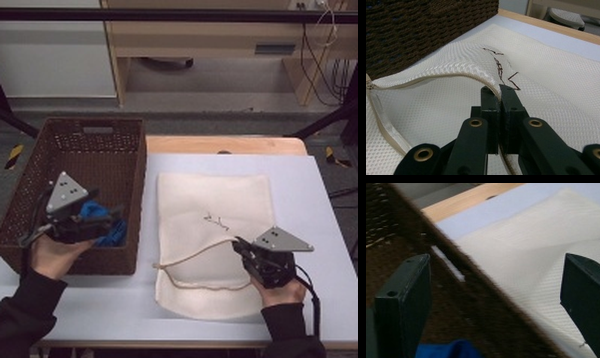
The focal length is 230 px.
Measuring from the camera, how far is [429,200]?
163.8 centimetres

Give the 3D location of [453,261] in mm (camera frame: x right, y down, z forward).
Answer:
(-29, -9, 229)

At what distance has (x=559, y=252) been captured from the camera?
1.224 feet

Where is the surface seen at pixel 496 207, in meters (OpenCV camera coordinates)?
(0.028, -0.129, 0.468)

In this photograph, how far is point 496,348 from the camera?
0.26 metres

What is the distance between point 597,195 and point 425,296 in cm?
48.9

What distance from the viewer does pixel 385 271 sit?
1.157 ft

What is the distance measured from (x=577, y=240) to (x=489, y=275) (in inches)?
6.39

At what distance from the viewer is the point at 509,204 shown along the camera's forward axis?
1.539 ft

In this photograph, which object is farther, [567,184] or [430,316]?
[567,184]

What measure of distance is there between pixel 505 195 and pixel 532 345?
0.39 m

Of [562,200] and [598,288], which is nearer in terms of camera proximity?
[598,288]

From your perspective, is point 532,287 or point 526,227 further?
point 526,227

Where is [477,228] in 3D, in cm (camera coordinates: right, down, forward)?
(-1.0, -7.6, 42.0)

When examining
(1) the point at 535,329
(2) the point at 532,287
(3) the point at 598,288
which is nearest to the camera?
(3) the point at 598,288

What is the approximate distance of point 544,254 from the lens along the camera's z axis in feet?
1.22

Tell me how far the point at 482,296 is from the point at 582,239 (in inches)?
9.92

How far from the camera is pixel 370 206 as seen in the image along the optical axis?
1.150 ft

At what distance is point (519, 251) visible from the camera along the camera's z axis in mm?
378

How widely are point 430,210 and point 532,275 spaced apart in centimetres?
26.9

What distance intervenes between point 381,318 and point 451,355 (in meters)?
0.17

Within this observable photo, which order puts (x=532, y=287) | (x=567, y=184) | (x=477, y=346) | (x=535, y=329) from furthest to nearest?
(x=567, y=184)
(x=532, y=287)
(x=477, y=346)
(x=535, y=329)

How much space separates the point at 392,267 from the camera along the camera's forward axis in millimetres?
358
